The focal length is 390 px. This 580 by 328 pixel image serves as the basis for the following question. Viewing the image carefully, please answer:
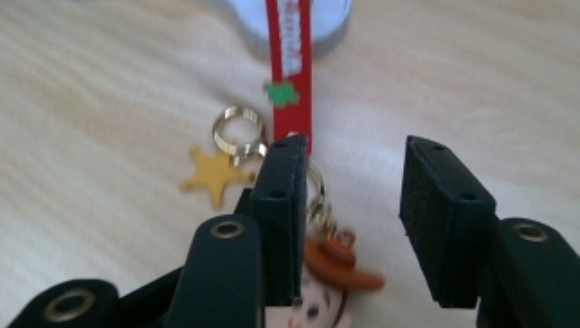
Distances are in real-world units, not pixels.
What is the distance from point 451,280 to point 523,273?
2.0 cm

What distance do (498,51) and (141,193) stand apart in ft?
0.624

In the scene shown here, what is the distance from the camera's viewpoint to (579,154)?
0.588ft

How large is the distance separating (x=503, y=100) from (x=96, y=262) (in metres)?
0.201

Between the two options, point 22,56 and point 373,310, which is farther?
point 22,56

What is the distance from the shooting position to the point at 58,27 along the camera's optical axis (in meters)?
0.201

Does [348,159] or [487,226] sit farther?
[348,159]

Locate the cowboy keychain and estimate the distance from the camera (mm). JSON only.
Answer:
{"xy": [290, 74], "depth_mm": 144}

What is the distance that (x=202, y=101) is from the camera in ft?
0.616

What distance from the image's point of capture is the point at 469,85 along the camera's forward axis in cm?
19.1

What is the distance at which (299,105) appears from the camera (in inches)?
6.00

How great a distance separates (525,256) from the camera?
0.209ft

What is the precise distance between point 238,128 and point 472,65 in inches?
4.88

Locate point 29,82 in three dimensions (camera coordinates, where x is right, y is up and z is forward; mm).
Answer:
(-121, 38, 191)

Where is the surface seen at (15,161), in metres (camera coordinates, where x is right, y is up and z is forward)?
(-0.118, 0.001, 0.179)

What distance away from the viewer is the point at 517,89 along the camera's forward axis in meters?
0.190

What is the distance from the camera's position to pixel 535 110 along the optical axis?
0.187m

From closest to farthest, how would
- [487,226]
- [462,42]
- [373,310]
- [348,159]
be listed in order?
[487,226]
[373,310]
[348,159]
[462,42]
